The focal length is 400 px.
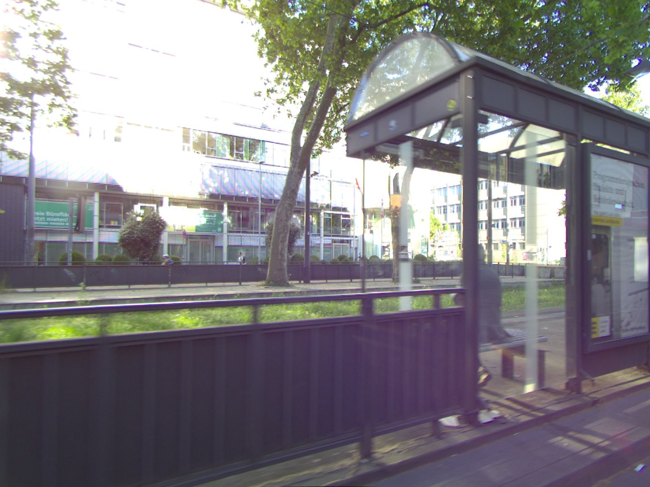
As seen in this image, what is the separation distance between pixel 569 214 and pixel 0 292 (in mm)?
14135

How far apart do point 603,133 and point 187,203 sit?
44.6m

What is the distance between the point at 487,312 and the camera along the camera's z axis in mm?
3351

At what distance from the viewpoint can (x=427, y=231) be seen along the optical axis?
5878 cm

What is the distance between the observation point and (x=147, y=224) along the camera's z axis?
2820cm

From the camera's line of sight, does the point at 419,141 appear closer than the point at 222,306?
Yes

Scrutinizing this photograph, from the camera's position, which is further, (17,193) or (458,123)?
(17,193)

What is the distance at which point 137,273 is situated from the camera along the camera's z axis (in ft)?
50.3

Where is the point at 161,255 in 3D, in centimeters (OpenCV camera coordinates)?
(-1223, 85, 3008)

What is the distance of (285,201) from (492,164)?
33.2 feet

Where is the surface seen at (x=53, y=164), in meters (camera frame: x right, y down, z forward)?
(-21.52, -6.05, 32.20)

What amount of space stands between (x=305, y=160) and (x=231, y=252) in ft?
90.9

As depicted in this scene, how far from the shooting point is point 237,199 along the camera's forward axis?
40.5 meters

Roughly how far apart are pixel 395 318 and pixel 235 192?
33.4 metres

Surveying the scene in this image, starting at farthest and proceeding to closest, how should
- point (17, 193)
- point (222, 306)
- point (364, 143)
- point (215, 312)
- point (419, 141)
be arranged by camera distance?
point (17, 193) → point (222, 306) → point (215, 312) → point (419, 141) → point (364, 143)

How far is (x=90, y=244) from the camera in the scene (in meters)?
35.0

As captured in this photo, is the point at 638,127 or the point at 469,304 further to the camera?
the point at 638,127

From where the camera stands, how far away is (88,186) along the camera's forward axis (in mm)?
33651

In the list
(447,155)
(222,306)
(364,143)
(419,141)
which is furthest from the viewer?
(222,306)

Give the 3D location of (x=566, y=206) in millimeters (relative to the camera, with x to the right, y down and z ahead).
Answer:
(2256, -331, 3696)

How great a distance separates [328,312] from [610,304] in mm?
6249

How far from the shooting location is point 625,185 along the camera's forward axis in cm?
405

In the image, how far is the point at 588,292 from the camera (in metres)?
3.67
